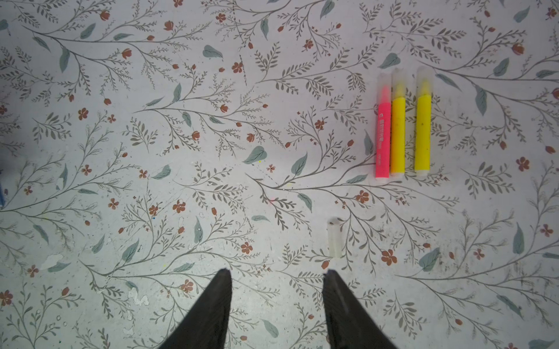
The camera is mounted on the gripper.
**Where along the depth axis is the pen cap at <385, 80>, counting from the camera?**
27.0 centimetres

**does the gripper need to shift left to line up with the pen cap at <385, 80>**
no

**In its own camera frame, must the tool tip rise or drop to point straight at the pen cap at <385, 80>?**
up

